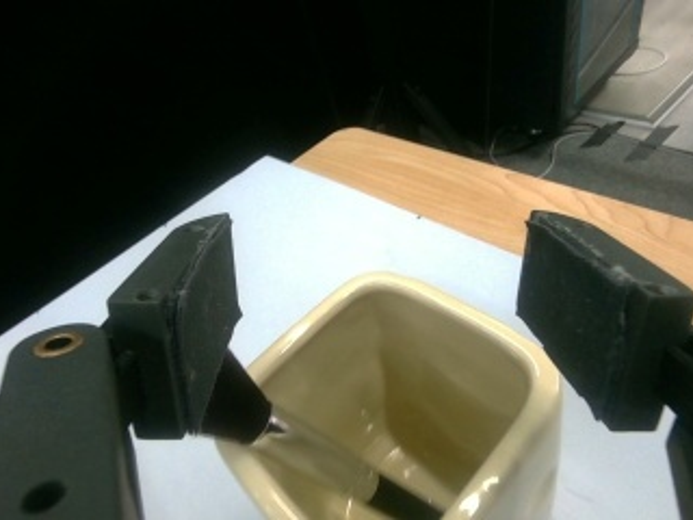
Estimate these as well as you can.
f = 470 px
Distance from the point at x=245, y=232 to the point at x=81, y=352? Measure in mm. 333mm
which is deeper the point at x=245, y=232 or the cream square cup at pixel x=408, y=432 The point at x=245, y=232
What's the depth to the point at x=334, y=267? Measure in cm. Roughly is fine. 34cm
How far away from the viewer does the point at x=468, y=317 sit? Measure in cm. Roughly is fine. 14cm
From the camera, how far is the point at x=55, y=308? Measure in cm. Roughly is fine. 38cm
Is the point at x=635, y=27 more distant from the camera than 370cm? No
